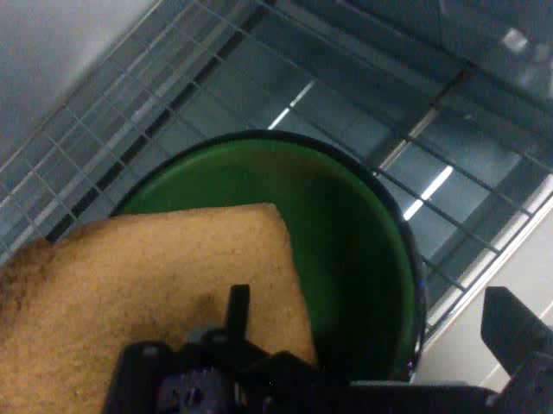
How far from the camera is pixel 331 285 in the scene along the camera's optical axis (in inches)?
9.37

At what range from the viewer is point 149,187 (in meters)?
0.247

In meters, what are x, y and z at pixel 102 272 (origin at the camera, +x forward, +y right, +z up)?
(0.223, -0.074, -0.028)

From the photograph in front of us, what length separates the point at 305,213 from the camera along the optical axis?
0.246 meters

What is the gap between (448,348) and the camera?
0.249 metres

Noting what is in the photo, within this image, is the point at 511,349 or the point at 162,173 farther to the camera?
the point at 162,173

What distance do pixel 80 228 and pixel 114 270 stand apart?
0.027 meters

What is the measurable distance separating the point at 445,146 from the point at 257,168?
0.123 m

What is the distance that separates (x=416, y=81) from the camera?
1.029ft

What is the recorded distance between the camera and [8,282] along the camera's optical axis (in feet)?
0.706

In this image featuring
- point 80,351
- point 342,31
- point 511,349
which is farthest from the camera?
point 342,31

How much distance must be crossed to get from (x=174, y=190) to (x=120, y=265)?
45mm

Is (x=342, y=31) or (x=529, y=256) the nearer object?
(x=529, y=256)

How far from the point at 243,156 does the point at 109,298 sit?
8.6 cm

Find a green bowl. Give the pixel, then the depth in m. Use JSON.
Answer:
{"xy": [363, 250], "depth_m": 0.221}

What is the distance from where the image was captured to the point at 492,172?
28.8cm

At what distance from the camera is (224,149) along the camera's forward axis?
0.241 m

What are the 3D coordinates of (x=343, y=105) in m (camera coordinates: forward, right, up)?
(0.343, 0.044, 0.066)
